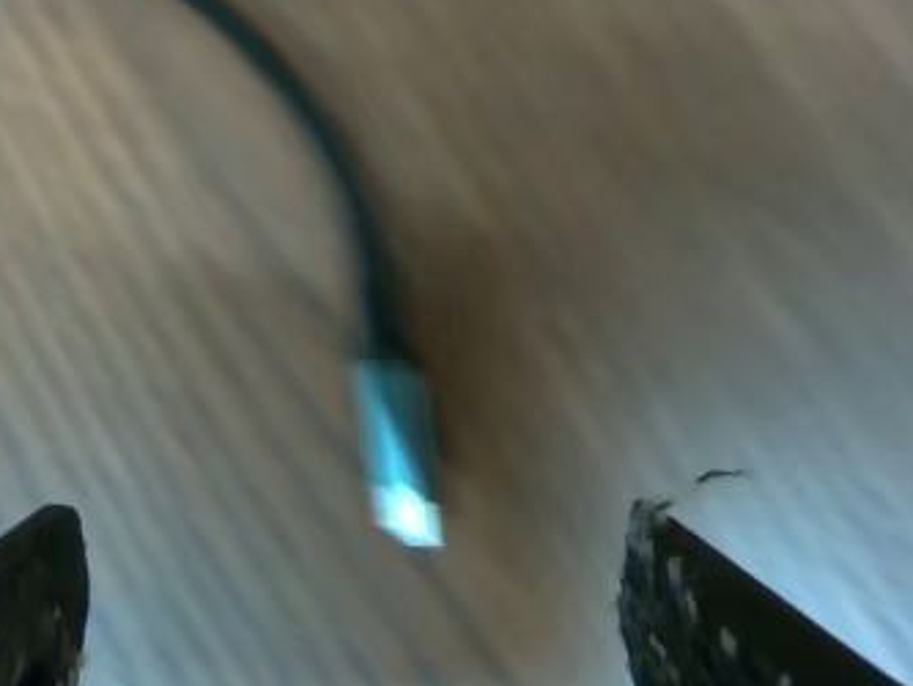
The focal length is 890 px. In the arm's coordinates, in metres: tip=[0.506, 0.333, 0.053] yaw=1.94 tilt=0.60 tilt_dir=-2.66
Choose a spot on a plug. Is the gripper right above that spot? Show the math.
Plug: at (393, 399)
Where the gripper would land: (378, 492)
Offset right in the image ≈ 0.003 m
Offset up in the image ≈ 0.015 m
Image right, in the arm's axes = (cos(yaw), sin(yaw)) = (cos(1.94), sin(1.94)) = (-0.361, 0.933)
Image up, in the arm's axes = (-sin(yaw), cos(yaw)) = (-0.933, -0.361)
Move = offset right × image right + offset up × image up = 0.003 × (-0.361, 0.933) + 0.015 × (-0.933, -0.361) = (-0.015, -0.003) m
New position = tip + move = (0.506, 0.333) + (-0.015, -0.003) = (0.491, 0.330) m
Distance to move = √((-0.015)² + (-0.003)²) = 0.015 m
Lined up (within 0.02 m)? 0.015 < 0.02, so yes
